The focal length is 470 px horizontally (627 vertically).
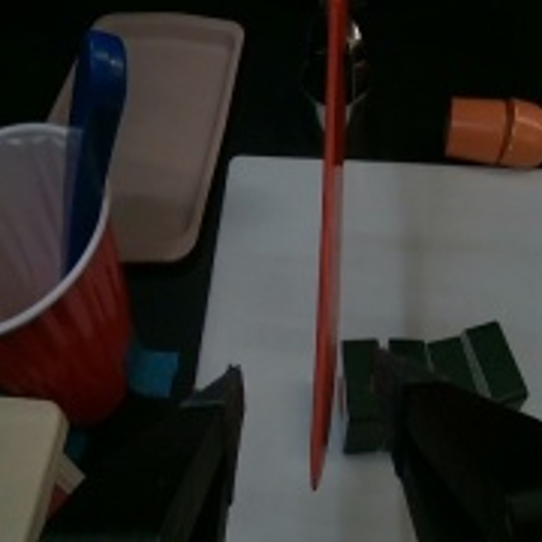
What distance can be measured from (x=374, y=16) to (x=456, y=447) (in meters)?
0.460

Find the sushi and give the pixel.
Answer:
(453,362)

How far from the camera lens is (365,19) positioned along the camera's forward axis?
1.581 feet

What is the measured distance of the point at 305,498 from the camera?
26.0cm

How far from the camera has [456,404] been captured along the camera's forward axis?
0.099m

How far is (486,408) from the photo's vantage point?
96 millimetres

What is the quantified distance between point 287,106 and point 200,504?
355 mm

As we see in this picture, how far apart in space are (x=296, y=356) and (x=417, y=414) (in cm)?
20.0

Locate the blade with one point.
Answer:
(332, 218)

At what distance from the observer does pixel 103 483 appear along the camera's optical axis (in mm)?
84

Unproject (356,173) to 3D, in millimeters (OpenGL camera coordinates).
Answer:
(69, 59, -373)

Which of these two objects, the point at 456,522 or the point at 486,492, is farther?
the point at 456,522

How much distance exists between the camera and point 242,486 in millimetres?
267

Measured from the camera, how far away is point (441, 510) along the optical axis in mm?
108

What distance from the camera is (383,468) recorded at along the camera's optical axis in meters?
0.263

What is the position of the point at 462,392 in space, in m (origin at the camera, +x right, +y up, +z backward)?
(0.045, -0.021, -0.105)

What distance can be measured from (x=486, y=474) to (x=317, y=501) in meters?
0.198

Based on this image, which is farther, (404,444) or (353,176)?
(353,176)
